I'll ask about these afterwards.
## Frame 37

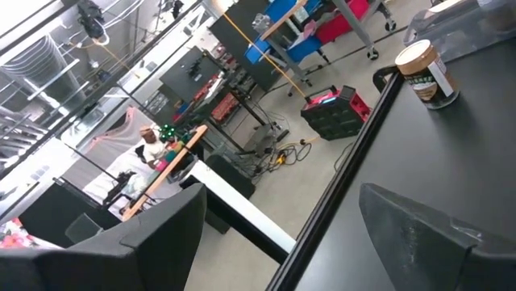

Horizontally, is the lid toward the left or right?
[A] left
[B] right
[B] right
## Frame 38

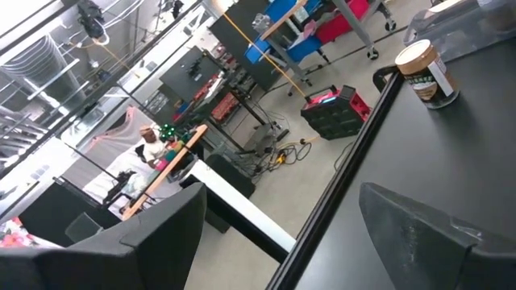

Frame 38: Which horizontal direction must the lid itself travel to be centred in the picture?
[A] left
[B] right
[A] left
